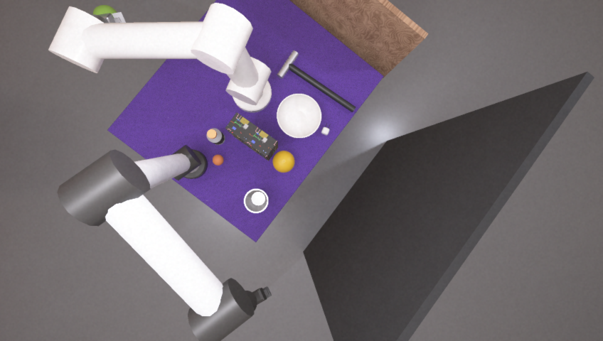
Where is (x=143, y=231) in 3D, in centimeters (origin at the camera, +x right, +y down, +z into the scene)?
(-24.1, 9.3, 46.1)

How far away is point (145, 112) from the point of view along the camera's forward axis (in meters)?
1.099

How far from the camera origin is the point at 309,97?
1087 mm

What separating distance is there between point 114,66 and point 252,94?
1224 millimetres

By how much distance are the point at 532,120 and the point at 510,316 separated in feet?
5.594

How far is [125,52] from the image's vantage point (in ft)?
2.435

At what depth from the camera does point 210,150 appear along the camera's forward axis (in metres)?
1.114

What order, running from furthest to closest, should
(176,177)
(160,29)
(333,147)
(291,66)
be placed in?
1. (333,147)
2. (291,66)
3. (176,177)
4. (160,29)

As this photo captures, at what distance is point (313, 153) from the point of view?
3.753 ft

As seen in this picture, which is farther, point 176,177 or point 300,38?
point 300,38

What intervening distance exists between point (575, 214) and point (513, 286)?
60.8 centimetres

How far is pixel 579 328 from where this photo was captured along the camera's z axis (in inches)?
73.77

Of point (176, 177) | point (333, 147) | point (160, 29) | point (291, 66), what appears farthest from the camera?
point (333, 147)

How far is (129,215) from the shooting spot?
17.76 inches

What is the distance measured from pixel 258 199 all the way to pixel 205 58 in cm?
55.3

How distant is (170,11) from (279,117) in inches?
46.05

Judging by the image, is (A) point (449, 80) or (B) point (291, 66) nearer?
(B) point (291, 66)

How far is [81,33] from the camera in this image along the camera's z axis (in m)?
0.733

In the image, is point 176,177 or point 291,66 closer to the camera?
point 176,177

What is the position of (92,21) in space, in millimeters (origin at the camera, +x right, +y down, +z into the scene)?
(-513, -365, 740)

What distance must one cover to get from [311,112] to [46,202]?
157.0 cm

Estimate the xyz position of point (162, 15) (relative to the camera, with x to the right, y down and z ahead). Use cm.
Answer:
(-79.4, -88.4, 172.4)

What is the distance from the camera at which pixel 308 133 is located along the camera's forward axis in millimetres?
1110
